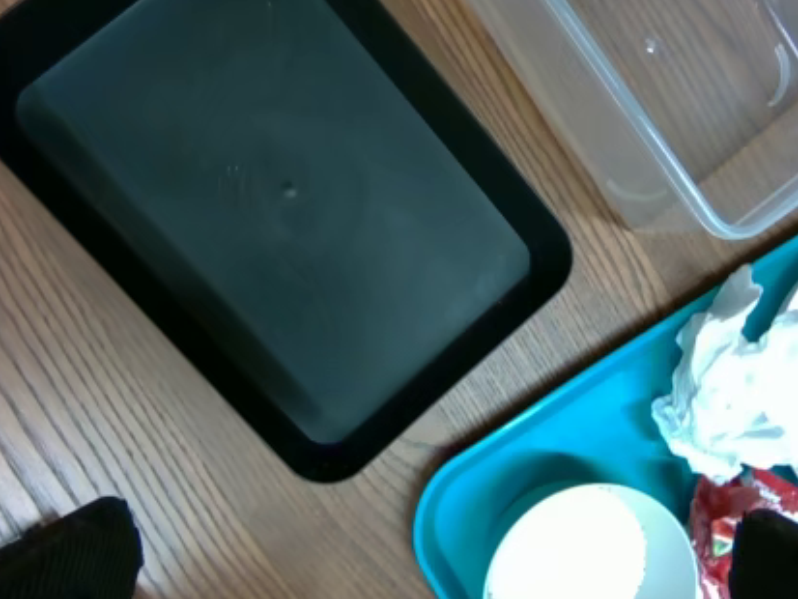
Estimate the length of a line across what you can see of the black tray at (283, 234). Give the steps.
Real size ≈ 20.6 cm
Edges: (125, 290), (406, 36)
Apparent size = √((406 − 125)² + (290 − 36)²) = 379 px
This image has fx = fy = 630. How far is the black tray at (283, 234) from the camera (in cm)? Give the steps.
Depth = focal length × real size / apparent size = 630 × 20.6 / 379 = 34.2 cm
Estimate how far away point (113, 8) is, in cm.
32.8
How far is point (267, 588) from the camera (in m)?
0.349
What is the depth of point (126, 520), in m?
0.094
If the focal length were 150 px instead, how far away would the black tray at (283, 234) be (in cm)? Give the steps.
Depth = focal length × real size / apparent size = 150 × 20.6 / 379 = 8.2 cm
